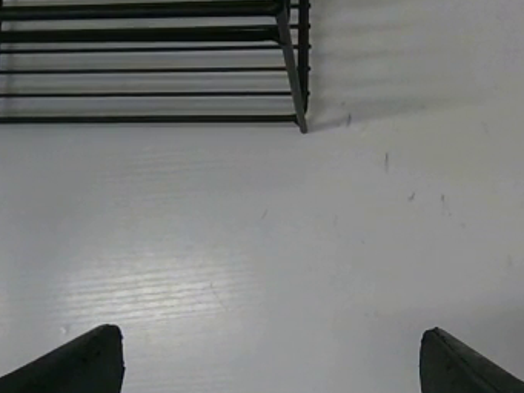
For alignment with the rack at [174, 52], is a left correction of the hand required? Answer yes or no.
Yes
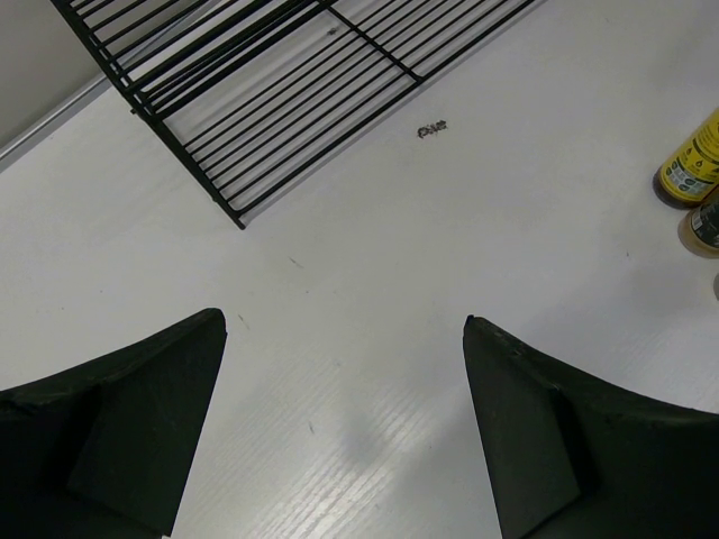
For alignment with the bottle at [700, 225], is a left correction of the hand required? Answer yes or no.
No
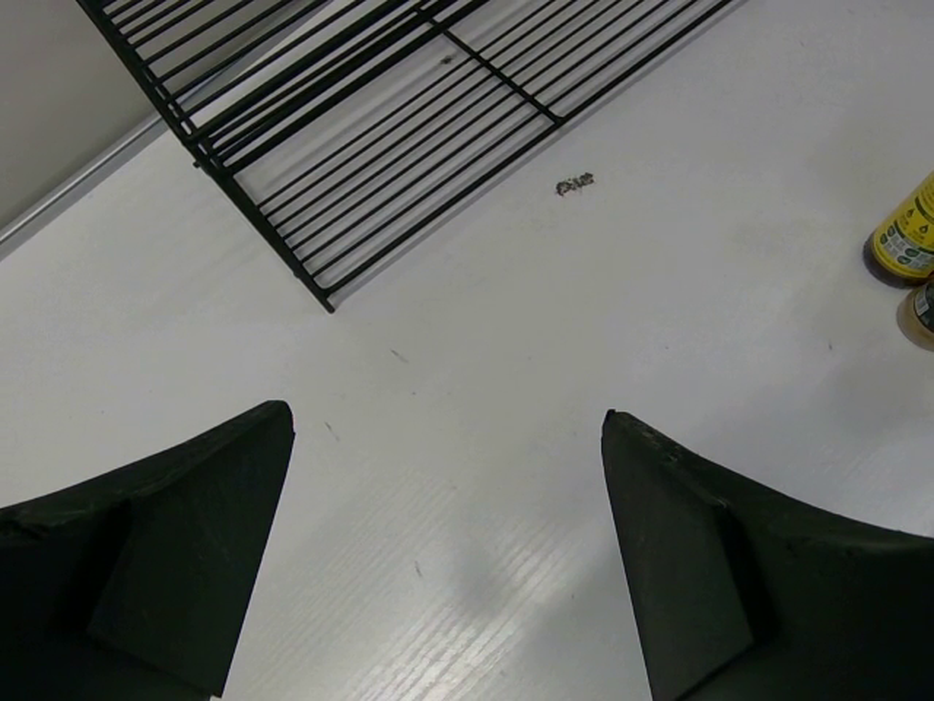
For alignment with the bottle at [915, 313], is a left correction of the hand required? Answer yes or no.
No
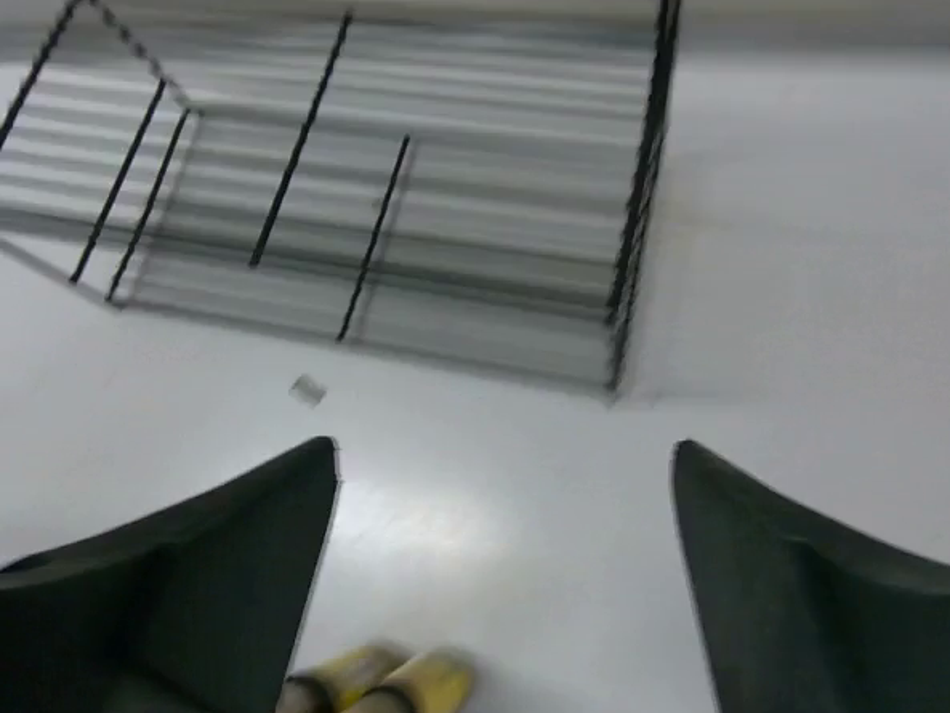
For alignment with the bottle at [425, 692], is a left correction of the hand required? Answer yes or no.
Yes
